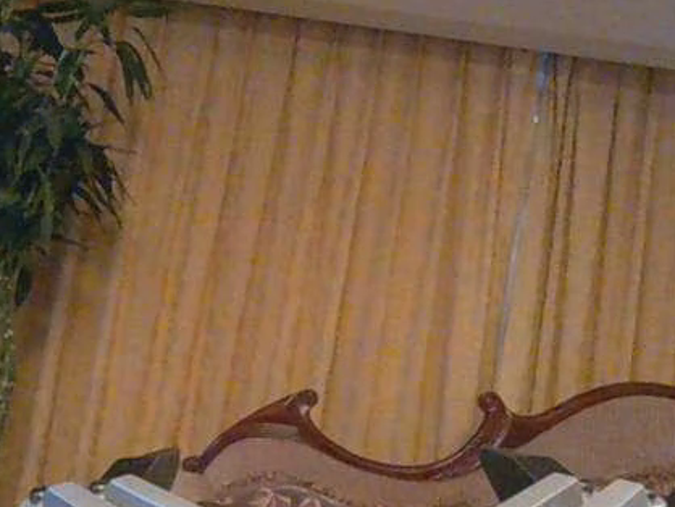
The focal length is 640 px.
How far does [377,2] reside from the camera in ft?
7.773

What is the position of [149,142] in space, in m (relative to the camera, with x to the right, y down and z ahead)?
(-0.759, -0.443, 2.563)

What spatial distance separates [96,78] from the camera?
256.8 centimetres

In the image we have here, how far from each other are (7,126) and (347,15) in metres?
1.340

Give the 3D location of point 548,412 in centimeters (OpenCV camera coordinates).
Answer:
(64.8, 49.2, 195.5)

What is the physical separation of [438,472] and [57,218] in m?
1.351

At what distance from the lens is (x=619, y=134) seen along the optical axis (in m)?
2.647

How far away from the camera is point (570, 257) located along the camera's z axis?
2545mm

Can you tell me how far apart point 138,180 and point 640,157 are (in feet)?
6.580

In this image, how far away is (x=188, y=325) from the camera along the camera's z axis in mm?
2455

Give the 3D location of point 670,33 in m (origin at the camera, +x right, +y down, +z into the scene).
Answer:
(1.141, -0.751, 2.314)

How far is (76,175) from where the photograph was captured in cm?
193.4

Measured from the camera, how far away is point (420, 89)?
263.2cm

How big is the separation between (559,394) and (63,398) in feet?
6.286

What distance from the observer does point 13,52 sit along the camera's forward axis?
209.4 centimetres

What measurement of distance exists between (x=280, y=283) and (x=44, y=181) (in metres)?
0.988

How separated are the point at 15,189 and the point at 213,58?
1.124 metres

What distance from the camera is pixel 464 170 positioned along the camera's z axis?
257.6 centimetres
